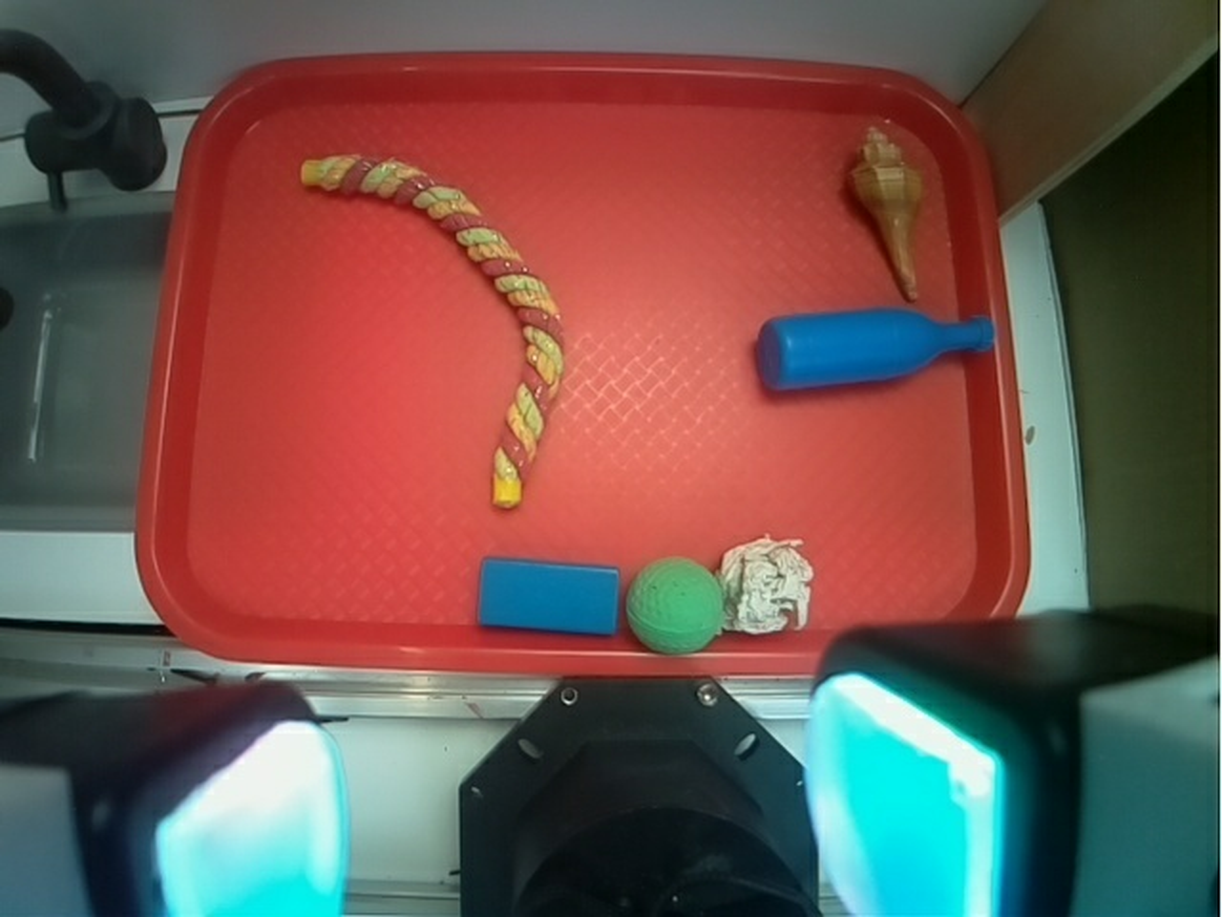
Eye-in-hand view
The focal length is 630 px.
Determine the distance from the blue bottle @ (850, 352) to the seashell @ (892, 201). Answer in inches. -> 3.3 inches
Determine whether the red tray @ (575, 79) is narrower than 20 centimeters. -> No
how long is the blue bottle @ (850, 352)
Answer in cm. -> 11.7 centimeters
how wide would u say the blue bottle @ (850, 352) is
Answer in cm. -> 3.3 centimeters
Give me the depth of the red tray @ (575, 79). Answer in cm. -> 31.1 centimeters
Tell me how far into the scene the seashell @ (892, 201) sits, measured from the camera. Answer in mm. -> 298 millimeters
